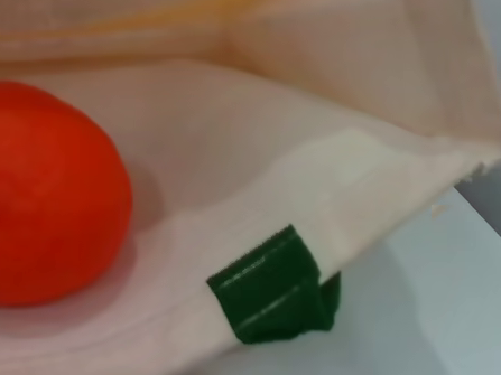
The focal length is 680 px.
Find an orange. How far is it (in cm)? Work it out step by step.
Pixel: (30, 186)
Edge pixels: (30, 86), (30, 305)
Size in the image = 305 - 86 = 219 px
True size ≈ 8.3 cm
Depth = focal length * true size / size in the image = 680 * 8.3 / 219 = 25.8 cm
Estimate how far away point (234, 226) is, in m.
0.298
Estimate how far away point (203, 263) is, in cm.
29.0
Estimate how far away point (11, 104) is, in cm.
24.9
